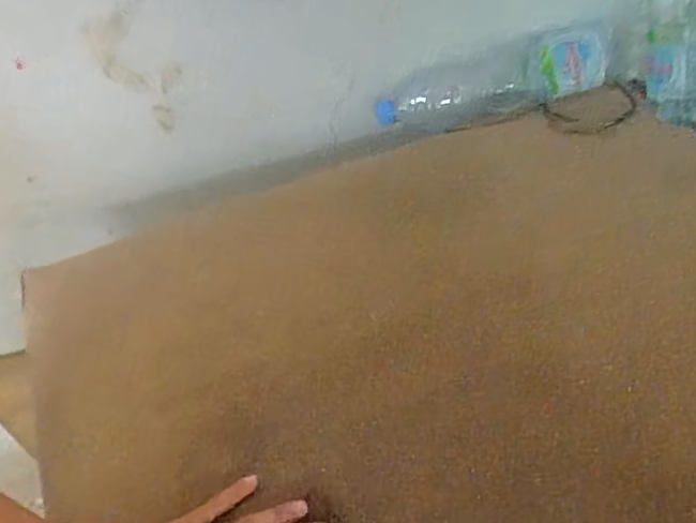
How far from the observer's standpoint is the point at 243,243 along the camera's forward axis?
916 millimetres

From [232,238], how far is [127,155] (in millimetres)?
179

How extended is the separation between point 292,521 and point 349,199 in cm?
45.7

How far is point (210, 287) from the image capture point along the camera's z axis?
943mm

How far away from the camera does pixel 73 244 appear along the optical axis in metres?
0.901

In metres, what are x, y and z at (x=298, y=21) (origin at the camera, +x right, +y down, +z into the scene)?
(-0.057, -0.275, 0.737)

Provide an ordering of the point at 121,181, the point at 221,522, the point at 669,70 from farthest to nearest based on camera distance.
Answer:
the point at 121,181 > the point at 669,70 > the point at 221,522

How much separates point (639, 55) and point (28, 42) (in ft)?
2.423

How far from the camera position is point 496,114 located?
0.826 metres

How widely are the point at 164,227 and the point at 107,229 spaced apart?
0.078 metres

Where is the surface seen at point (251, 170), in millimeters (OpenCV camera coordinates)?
(-133, -124, 878)

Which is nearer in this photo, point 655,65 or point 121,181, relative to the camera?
point 655,65

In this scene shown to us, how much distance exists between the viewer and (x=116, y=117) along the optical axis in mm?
800

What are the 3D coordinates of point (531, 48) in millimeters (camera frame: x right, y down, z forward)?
(237, -275, 829)

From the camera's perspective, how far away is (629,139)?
807 millimetres

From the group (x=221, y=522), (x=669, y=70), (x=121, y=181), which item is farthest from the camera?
(x=121, y=181)

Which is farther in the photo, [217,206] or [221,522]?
[217,206]

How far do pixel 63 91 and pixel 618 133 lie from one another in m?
0.688

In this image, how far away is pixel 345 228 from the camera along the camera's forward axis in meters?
0.885

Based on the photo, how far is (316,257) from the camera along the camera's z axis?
91.9cm

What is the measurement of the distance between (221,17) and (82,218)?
0.350 meters

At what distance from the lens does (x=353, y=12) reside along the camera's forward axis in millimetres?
745
